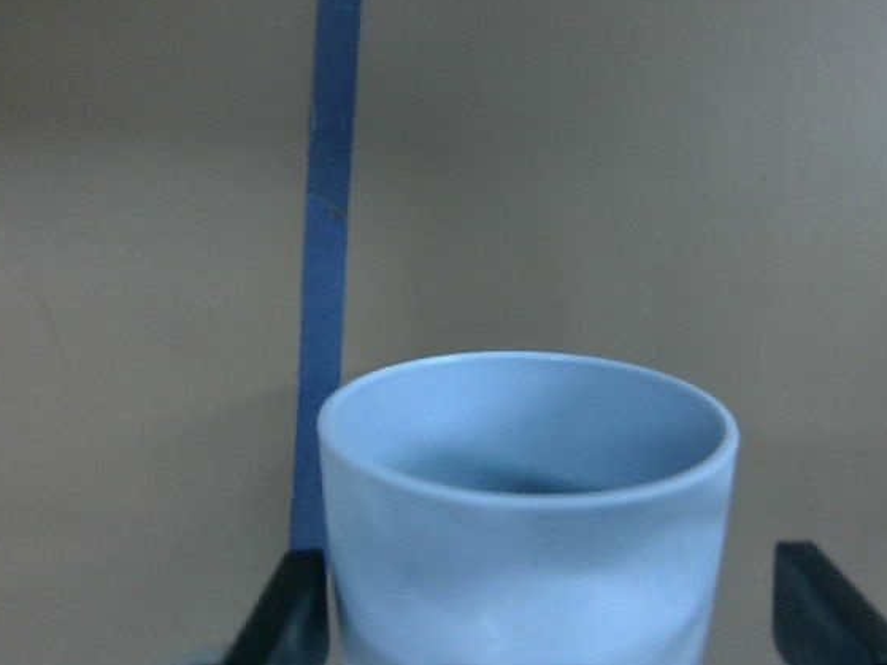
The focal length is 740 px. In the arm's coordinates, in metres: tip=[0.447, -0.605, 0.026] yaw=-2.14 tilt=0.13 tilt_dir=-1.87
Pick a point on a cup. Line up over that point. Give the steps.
Cup: pixel (527, 502)
Spot straight below the gripper: (544, 560)
Offset right in the image ≈ -0.008 m
Offset up in the image ≈ 0.024 m
Image right, in the arm's axes = (cos(yaw), sin(yaw)) = (cos(-2.14), sin(-2.14)) = (-0.539, -0.842)
Image up, in the arm's axes = (-sin(yaw), cos(yaw)) = (0.842, -0.539)
Move = offset right × image right + offset up × image up = -0.008 × (-0.539, -0.842) + 0.024 × (0.842, -0.539) = (0.025, -0.006) m
New position = tip + move = (0.447, -0.605) + (0.025, -0.006) = (0.472, -0.611) m
Distance to move = √(0.025² + (-0.006)²) = 0.026 m
Lined up to begin with (within 0.02 m)? 0.026 ≥ 0.02, so no
